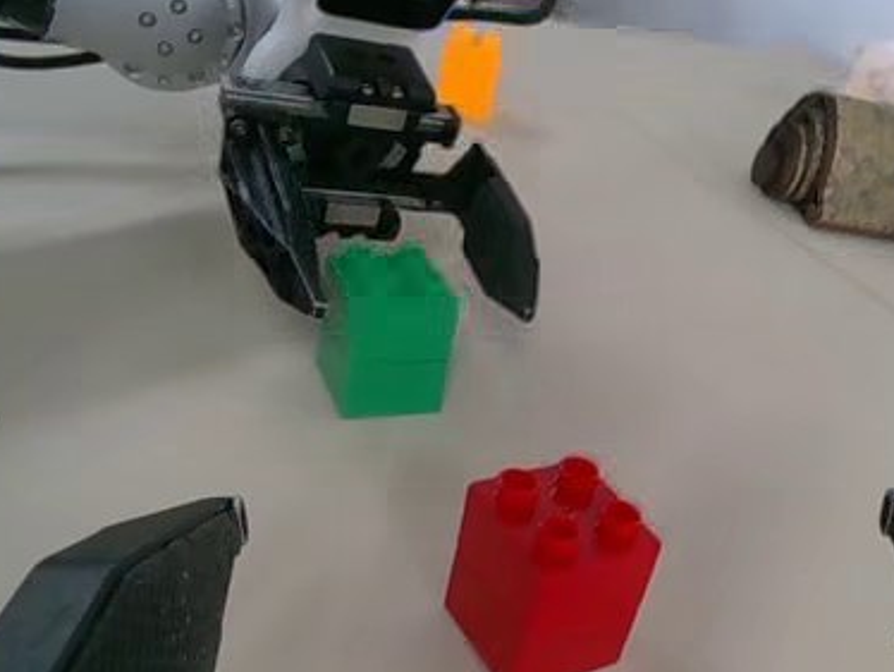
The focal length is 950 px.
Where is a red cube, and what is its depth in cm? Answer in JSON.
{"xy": [553, 572], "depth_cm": 18.0}
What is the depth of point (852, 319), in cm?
40.5
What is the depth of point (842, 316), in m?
0.41
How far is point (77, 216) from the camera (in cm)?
33.3
